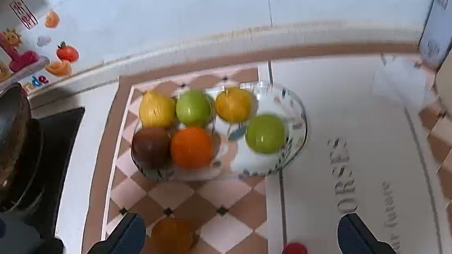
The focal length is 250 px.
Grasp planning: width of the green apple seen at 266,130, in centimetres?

Roughly 5 centimeters.

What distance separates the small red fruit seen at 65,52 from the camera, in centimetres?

Roughly 44 centimeters.

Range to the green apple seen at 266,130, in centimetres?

Roughly 33 centimeters.

